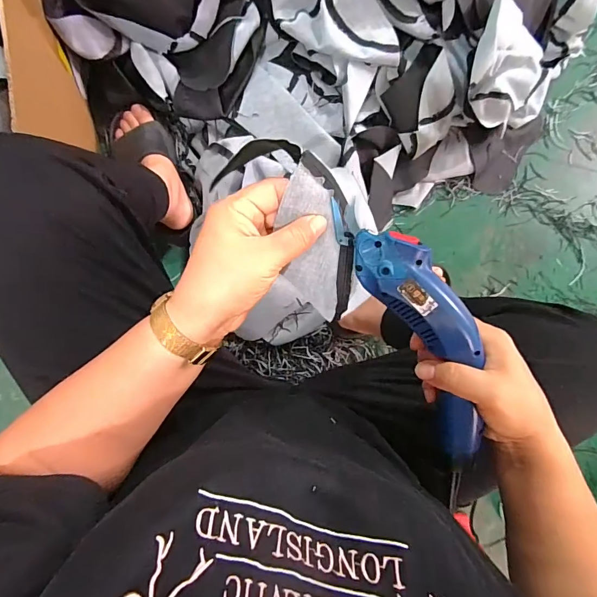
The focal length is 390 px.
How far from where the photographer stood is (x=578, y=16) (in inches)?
29.57

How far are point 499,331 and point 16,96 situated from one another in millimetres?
544

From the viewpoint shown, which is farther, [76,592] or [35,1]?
[35,1]

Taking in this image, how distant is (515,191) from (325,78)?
470 mm

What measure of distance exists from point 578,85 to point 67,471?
1.108 meters

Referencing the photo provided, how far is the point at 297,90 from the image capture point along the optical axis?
2.183 ft

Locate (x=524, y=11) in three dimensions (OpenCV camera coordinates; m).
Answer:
(0.395, -0.503, 0.687)

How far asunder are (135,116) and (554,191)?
0.846 metres

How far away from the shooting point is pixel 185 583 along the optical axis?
7.33 inches

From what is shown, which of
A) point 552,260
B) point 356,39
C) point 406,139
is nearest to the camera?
point 356,39

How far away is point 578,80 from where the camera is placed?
837 millimetres

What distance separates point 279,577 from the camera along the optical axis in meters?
0.210

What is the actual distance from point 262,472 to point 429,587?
0.111 m

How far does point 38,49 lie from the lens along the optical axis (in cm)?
50.8

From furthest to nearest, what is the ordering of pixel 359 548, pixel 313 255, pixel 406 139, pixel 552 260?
pixel 552 260
pixel 406 139
pixel 313 255
pixel 359 548

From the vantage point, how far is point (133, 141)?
65.6 centimetres

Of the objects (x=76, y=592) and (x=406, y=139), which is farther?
(x=406, y=139)

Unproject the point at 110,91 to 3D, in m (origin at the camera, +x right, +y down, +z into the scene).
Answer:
(-0.328, -0.361, 0.685)

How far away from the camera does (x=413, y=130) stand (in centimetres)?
73.0

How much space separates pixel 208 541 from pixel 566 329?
0.386 m

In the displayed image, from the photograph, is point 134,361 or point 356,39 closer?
point 134,361

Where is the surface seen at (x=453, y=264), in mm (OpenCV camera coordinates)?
(324, -72, 816)

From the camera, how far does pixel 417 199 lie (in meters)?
0.792
